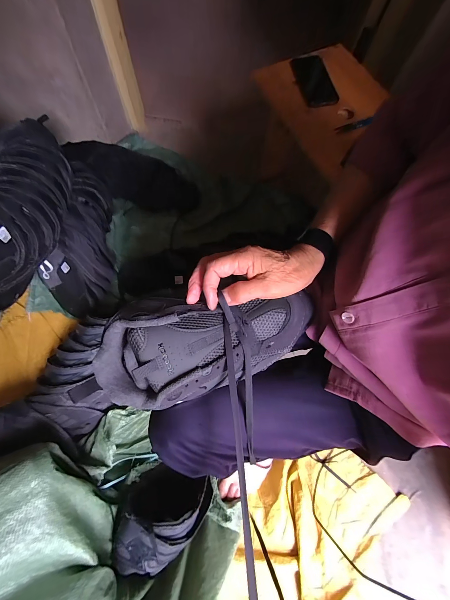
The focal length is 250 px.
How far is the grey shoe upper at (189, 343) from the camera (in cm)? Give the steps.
Edges: (94, 357), (292, 349)
True size ≈ 23.2 cm
Apparent size = sqrt((292 - 94)^2 + (357 - 349)^2) = 198 px
Depth = focal length * true size / apparent size = 250 * 23.2 / 198 = 29.3 cm
